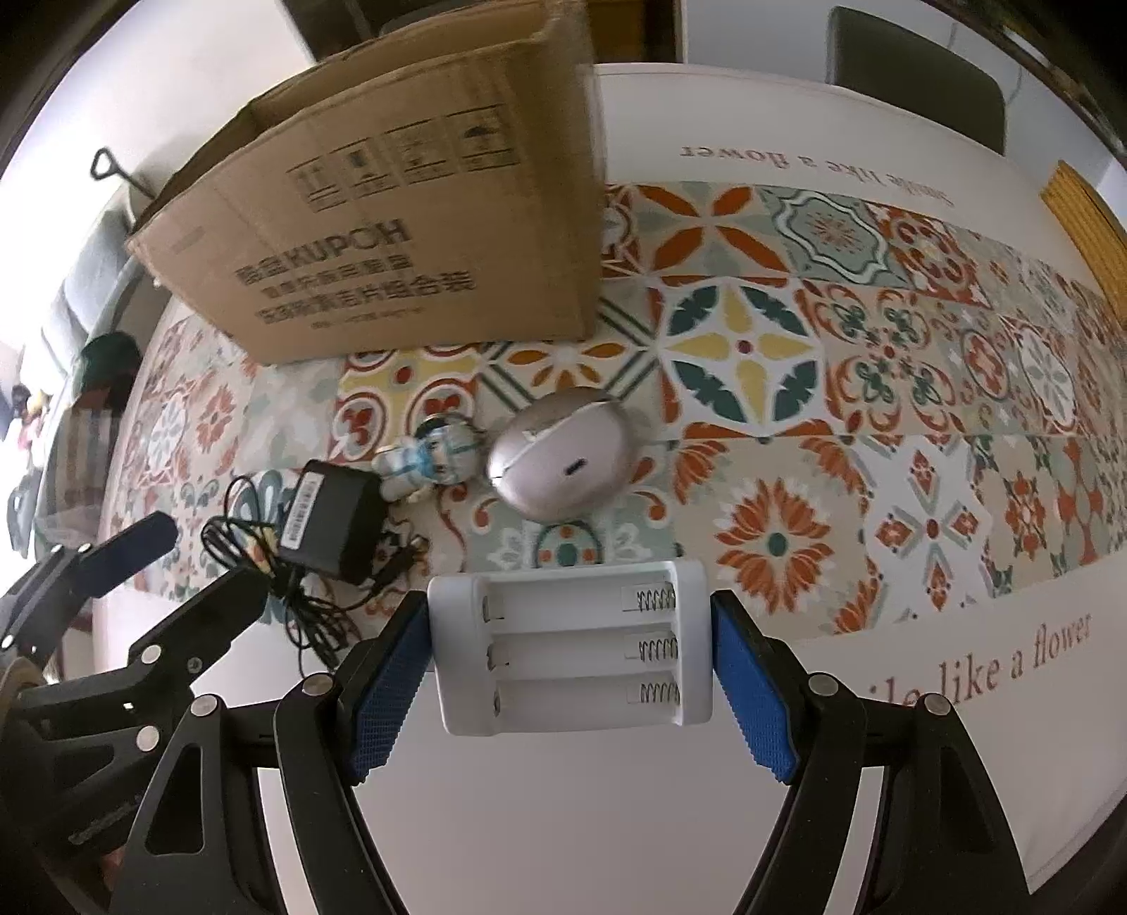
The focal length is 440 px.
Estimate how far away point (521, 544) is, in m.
0.188
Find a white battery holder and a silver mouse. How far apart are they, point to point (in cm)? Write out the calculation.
White battery holder: at (584, 646), depth ≈ 11.0 cm
Silver mouse: at (565, 455), depth ≈ 16.6 cm
Difference across the image ≈ 5.4 cm
Depth difference = 16.6 − 11.0 = 5.6 cm
Straight-line distance = √(difference across the image² + depth difference²) = √(5.4² + 5.6²) = 7.8 cm
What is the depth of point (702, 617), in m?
0.103
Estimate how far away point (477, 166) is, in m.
0.108
